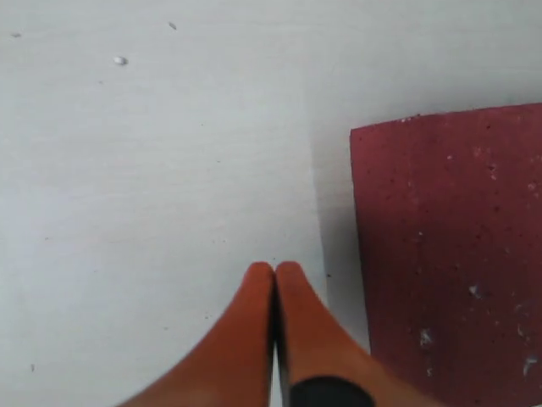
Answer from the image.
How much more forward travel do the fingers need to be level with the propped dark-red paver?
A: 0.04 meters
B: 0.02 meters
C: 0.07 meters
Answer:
A
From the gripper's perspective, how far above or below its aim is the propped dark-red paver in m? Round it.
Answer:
0.02 meters up
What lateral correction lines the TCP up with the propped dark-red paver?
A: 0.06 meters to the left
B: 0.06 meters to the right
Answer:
B
